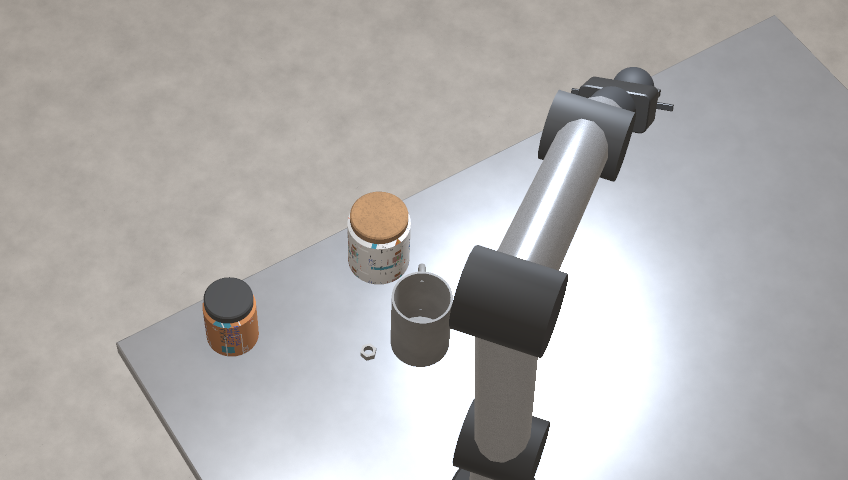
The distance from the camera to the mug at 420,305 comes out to 2.3 metres.
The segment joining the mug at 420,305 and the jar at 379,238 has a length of 0.1 metres.
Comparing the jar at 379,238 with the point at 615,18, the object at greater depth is the point at 615,18.
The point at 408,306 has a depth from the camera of 2.3 metres.
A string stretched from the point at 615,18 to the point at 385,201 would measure 1.3 metres.
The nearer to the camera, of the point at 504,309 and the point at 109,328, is the point at 504,309.
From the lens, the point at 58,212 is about 3.2 metres away.
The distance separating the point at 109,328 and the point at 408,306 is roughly 0.9 metres.
